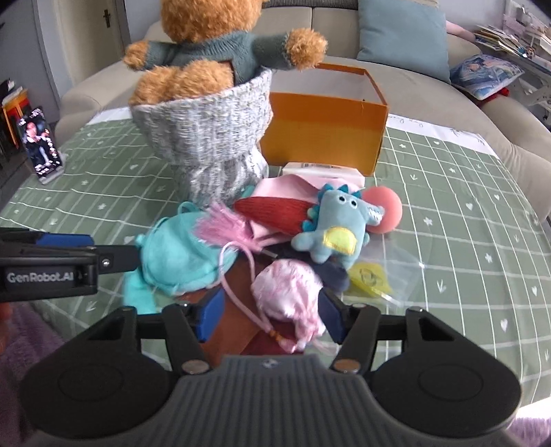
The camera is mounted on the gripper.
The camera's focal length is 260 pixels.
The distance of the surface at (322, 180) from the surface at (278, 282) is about 13.6 cm.
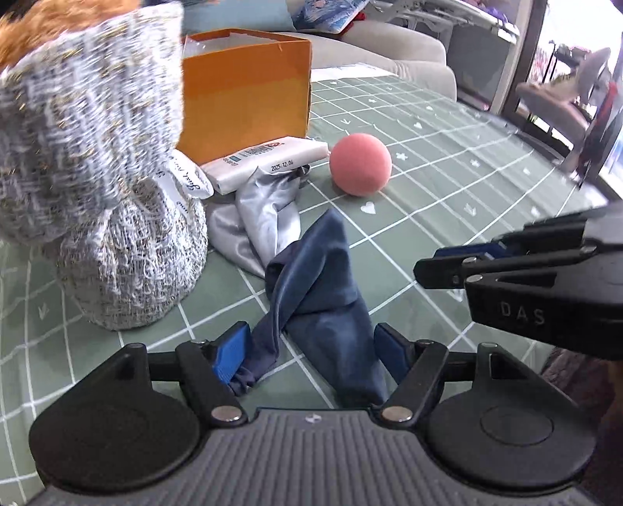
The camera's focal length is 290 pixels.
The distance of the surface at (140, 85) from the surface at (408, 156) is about 28.7 cm.
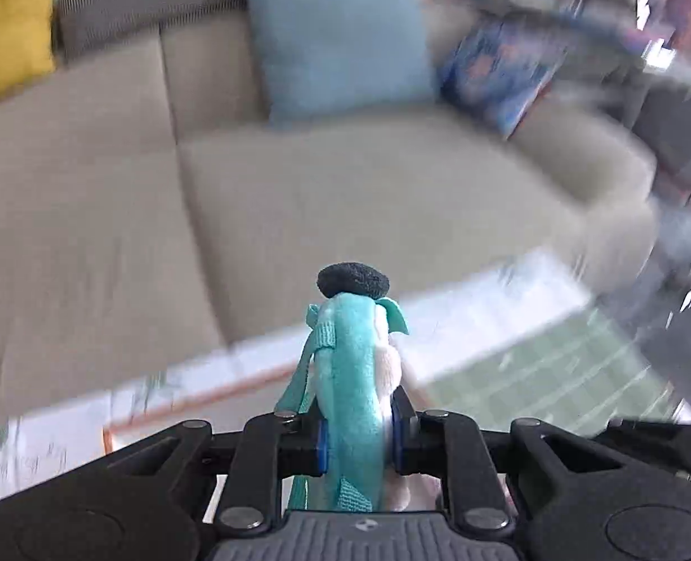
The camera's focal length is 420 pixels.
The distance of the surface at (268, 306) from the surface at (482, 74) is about 79.5 cm.
